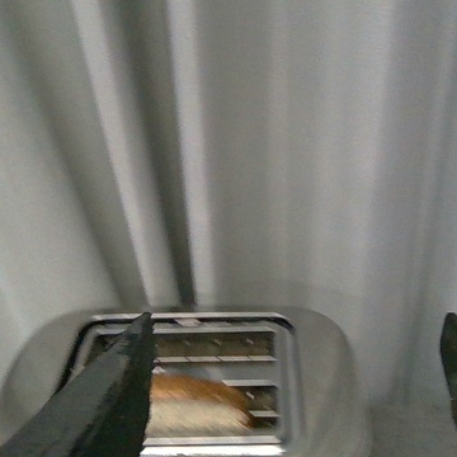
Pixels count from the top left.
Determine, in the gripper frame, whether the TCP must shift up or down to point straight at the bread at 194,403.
Down
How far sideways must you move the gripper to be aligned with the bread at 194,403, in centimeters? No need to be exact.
Left: 4 centimeters
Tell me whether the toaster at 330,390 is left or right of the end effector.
Right
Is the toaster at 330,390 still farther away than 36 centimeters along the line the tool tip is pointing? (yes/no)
No
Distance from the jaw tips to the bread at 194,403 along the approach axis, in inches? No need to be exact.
About 5 inches
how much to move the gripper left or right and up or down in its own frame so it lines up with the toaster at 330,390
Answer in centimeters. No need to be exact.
Right: 5 centimeters / down: 20 centimeters
